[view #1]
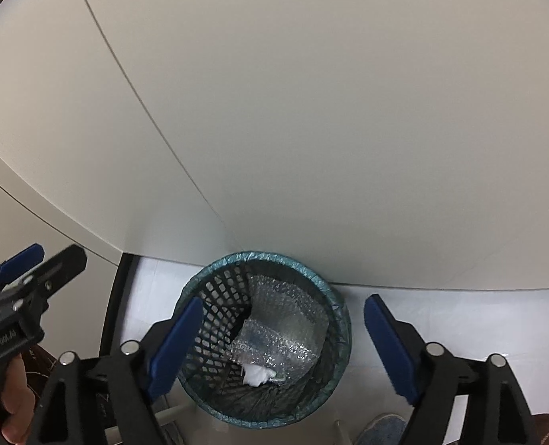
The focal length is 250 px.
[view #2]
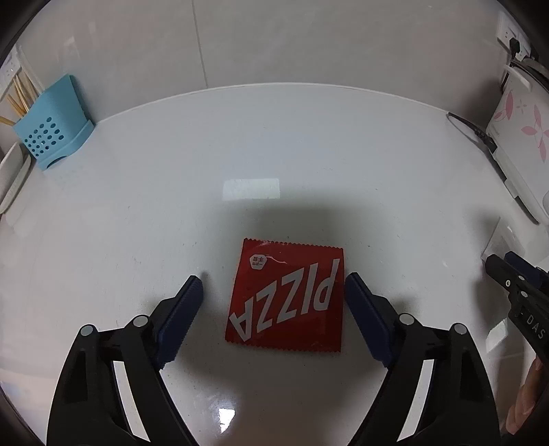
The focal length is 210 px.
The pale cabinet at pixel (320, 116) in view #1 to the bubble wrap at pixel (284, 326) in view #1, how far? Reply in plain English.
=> The segment joining the pale cabinet at pixel (320, 116) in view #1 and the bubble wrap at pixel (284, 326) in view #1 has a length of 40.5 centimetres.
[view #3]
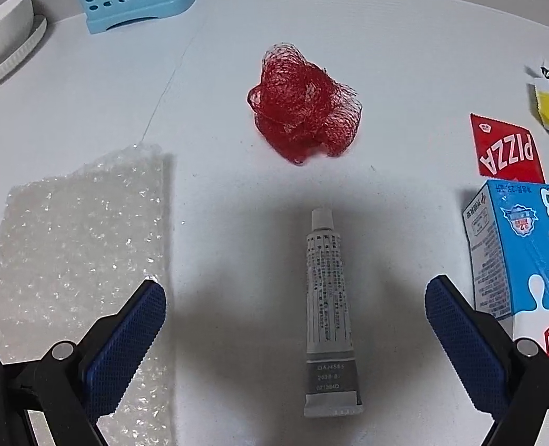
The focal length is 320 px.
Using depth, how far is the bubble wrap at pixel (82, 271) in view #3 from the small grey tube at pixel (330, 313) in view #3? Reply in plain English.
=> From the bubble wrap at pixel (82, 271) in view #3 to the small grey tube at pixel (330, 313) in view #3 it is 16.1 centimetres.
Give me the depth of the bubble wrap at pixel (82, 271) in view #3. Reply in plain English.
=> The bubble wrap at pixel (82, 271) in view #3 lies at roughly 18.9 centimetres from the camera.
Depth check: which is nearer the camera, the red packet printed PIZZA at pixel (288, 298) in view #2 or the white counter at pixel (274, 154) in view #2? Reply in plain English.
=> The red packet printed PIZZA at pixel (288, 298) in view #2 and the white counter at pixel (274, 154) in view #2 differ in depth, and the closer of them is the red packet printed PIZZA.
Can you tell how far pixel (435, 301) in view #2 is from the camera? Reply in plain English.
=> The range from the camera to pixel (435, 301) in view #2 is 10.7 centimetres.
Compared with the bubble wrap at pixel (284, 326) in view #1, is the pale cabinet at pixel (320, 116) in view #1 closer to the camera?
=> yes
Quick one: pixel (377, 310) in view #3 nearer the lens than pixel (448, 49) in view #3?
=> yes
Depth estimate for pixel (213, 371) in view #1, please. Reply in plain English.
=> The distance between the lens and pixel (213, 371) in view #1 is 38.0 centimetres.
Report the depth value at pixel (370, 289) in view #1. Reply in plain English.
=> Looking through the camera, pixel (370, 289) in view #1 is about 55.5 centimetres away.
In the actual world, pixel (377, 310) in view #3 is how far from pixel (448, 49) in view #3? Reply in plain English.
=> As the crow flies, pixel (377, 310) in view #3 to pixel (448, 49) in view #3 is 27.6 centimetres.
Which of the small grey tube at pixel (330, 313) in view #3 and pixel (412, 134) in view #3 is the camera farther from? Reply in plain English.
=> Comparing pixel (412, 134) in view #3 and the small grey tube at pixel (330, 313) in view #3, the more distant object is pixel (412, 134) in view #3.
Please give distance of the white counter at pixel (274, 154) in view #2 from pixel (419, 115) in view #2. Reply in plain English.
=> The actual distance between the white counter at pixel (274, 154) in view #2 and pixel (419, 115) in view #2 is close to 25.8 centimetres.
